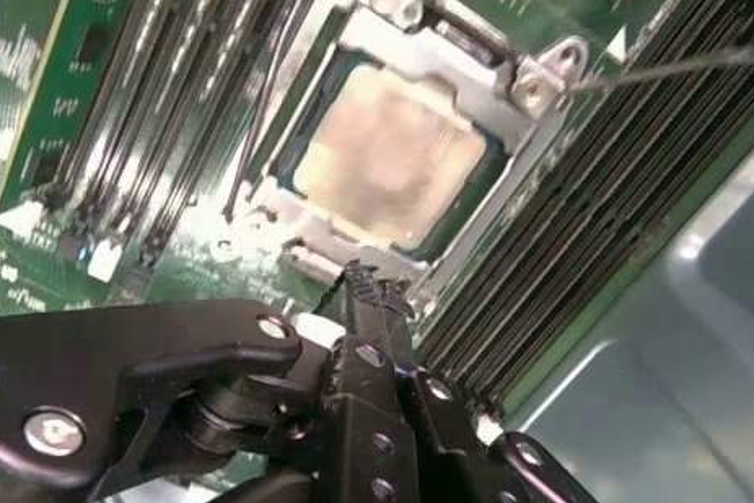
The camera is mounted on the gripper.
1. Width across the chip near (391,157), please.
Maybe 1.7 inches.
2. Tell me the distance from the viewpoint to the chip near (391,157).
About 7.0 inches from the camera.
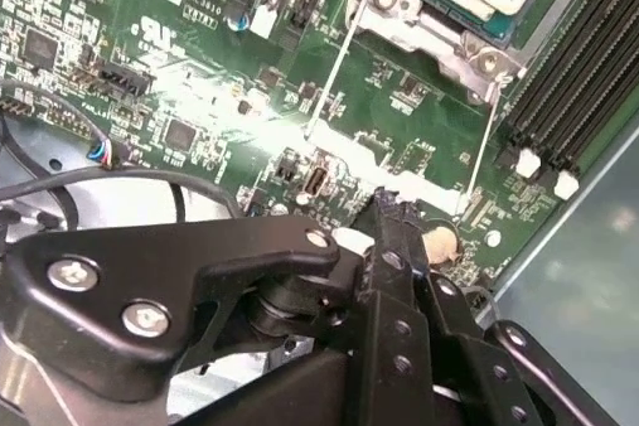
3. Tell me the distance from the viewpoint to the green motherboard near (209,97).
About 7.9 inches from the camera.
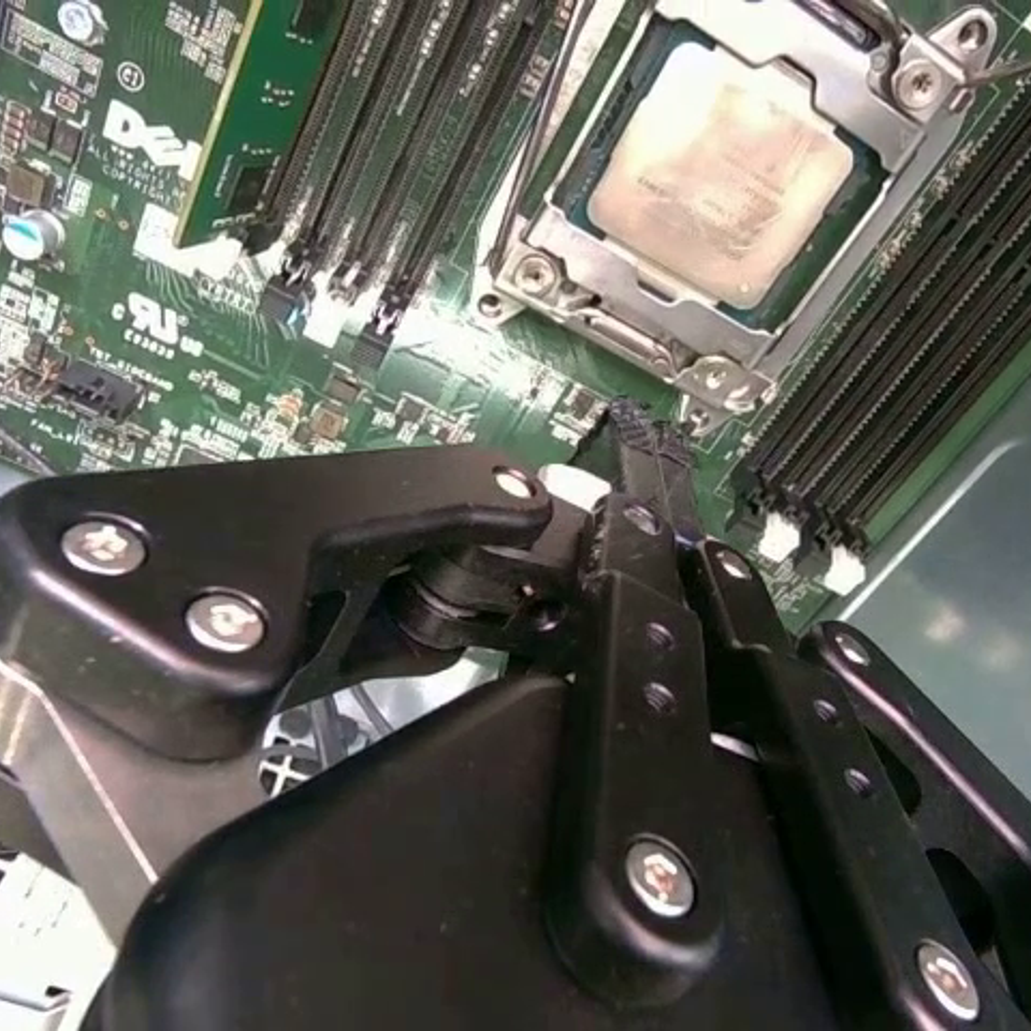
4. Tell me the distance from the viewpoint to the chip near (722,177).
About 6.6 inches from the camera.
